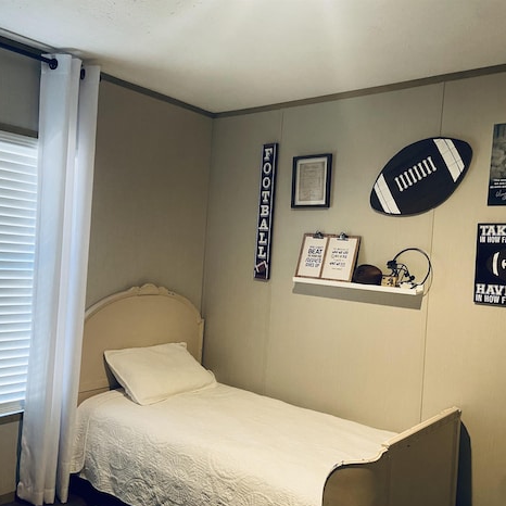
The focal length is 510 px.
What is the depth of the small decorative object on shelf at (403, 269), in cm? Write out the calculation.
Edges: (386, 267), (432, 267)
True size ≈ 25.9 cm
Size in pixels = 432 − 386 = 46 px
Depth = focal length × true size / size in pixels = 510 × 25.9 / 46 = 287.2 cm
